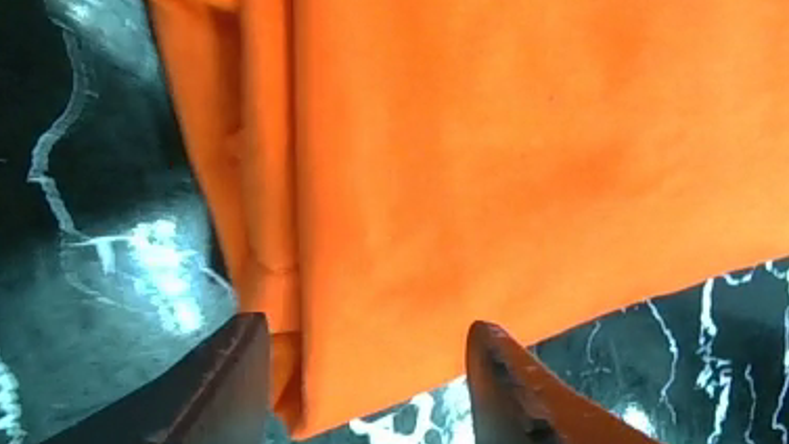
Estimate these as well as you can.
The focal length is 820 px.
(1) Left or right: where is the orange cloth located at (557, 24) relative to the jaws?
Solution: right
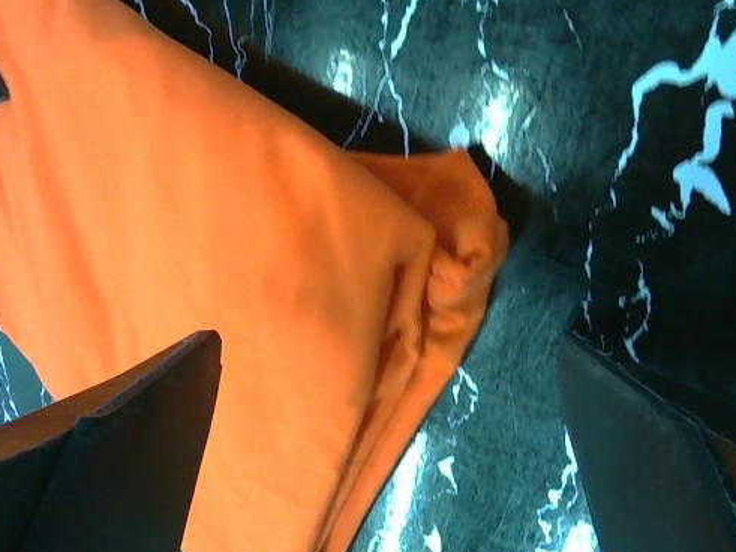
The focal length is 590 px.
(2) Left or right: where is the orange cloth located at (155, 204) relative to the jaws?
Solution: left
